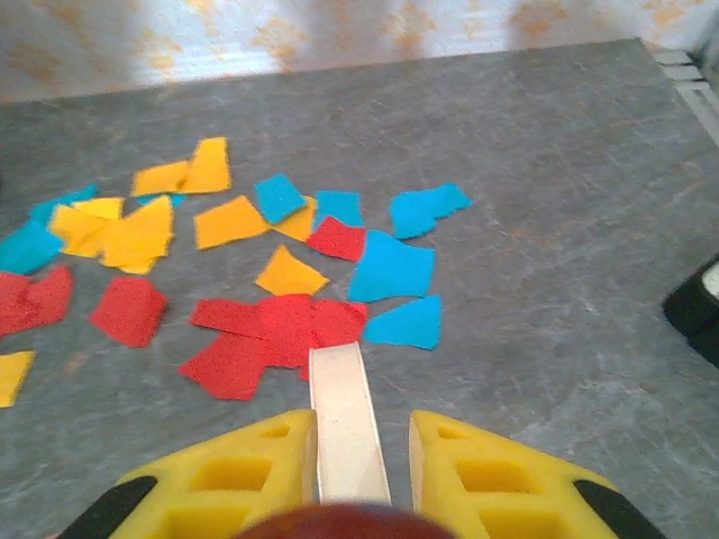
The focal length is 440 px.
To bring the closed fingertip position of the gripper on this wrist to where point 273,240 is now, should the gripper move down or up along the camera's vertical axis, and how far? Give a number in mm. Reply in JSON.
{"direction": "up", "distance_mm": 57}

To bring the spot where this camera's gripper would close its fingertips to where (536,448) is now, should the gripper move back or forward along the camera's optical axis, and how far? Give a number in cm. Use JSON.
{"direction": "forward", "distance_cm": 18.2}

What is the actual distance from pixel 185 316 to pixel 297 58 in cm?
32.8

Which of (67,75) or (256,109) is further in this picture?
(67,75)

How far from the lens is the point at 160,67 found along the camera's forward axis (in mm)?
508

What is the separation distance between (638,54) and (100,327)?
603 mm

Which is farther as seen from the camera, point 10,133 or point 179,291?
point 10,133

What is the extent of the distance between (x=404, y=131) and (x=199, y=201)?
21.2 cm

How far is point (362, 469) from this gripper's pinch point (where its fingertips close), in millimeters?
51

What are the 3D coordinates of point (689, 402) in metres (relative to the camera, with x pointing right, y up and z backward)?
(0.212, -0.089, -0.283)

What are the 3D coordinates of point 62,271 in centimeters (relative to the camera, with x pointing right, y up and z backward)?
(-26.1, -0.5, -37.6)

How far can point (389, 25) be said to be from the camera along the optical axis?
0.478 meters

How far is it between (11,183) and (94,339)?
9.11 inches

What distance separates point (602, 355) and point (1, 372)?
17.41 inches

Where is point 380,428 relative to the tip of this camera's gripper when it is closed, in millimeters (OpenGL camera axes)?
(10, -72, -195)

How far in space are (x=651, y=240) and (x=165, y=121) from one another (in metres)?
0.488

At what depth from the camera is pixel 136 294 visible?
1.174 feet

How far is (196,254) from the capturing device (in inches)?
14.87

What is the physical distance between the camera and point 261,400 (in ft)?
1.002

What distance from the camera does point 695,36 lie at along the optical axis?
50.1cm

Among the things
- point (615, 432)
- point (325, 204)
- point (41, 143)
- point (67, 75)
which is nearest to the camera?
point (615, 432)

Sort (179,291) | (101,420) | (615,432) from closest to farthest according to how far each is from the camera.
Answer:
(615,432) < (101,420) < (179,291)

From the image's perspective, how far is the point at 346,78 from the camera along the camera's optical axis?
49.8cm

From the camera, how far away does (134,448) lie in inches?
11.57

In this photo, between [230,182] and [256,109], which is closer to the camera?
[230,182]

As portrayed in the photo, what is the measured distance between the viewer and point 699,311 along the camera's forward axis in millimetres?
286

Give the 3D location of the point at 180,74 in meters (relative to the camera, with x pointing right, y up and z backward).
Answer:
(-0.218, 0.227, -0.516)
